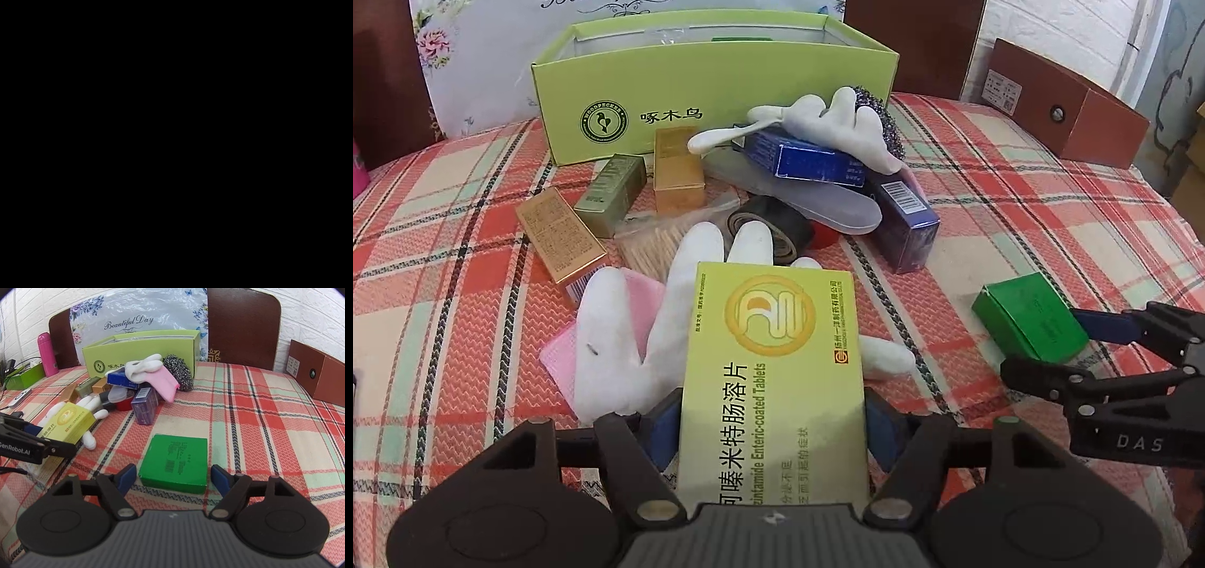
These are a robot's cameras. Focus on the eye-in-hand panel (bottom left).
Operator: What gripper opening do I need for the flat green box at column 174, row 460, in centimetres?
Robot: 5.7 centimetres.
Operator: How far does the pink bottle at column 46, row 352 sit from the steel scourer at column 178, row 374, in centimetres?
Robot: 58.1 centimetres.
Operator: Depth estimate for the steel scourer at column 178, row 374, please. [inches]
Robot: 10.8 inches.
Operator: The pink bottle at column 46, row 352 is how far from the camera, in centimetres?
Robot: 44.1 centimetres.
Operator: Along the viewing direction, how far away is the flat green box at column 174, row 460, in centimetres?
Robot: 13.8 centimetres.
